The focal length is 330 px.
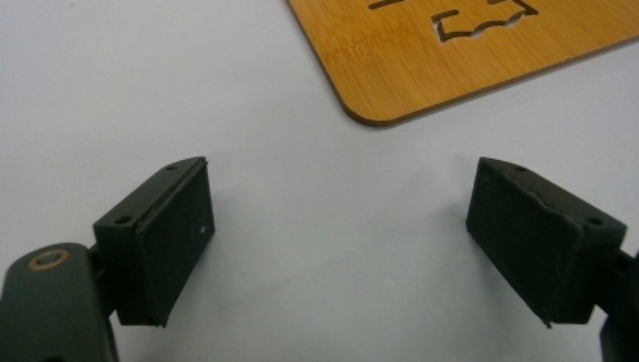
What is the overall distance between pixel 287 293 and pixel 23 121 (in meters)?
0.142

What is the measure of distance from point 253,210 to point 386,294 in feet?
0.206

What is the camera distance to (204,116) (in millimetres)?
152

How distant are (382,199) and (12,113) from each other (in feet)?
0.571

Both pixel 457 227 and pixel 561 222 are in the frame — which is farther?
pixel 457 227

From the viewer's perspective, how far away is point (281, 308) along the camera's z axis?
0.123 metres

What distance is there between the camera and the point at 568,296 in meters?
0.072

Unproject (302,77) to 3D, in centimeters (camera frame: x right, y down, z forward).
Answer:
(-0.8, -5.0, 15.8)

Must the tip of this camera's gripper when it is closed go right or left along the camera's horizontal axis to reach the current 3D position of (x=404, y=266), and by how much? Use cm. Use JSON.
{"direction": "right", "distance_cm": 2.4}

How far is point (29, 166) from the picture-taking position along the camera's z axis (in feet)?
0.455

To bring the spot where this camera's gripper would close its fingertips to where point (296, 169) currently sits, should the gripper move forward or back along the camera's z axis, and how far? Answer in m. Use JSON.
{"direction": "forward", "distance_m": 0.033}

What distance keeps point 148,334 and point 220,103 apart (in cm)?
9.9

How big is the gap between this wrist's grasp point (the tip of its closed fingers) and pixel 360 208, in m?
0.029

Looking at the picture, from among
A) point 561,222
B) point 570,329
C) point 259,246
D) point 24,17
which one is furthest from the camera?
point 24,17

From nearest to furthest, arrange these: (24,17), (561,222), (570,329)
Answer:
1. (561,222)
2. (570,329)
3. (24,17)

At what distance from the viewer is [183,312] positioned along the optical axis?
0.390 ft

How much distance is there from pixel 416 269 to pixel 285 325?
0.180ft

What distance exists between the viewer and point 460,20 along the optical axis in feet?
0.531

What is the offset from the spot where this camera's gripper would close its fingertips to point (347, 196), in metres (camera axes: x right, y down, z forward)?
(0.002, 0.005, 0.029)

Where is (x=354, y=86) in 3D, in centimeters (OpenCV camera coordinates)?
(1.6, -4.3, 14.9)

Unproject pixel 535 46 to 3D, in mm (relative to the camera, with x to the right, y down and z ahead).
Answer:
(105, -66, 157)

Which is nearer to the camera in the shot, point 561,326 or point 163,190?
point 163,190

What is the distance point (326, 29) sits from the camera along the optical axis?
162 mm

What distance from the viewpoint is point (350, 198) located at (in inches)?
5.51

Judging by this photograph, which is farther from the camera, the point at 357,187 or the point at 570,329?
the point at 357,187

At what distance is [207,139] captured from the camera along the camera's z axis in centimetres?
14.8
